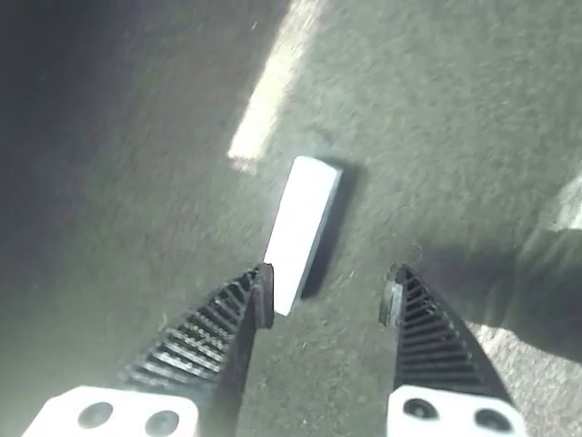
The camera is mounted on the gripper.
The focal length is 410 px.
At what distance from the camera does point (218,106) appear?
7.1 inches.
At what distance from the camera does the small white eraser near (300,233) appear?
6.7 inches.
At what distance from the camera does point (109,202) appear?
8.1 inches.
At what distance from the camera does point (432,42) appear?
5.9 inches.
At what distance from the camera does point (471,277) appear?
6.2 inches.
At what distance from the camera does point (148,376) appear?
3.4 inches.
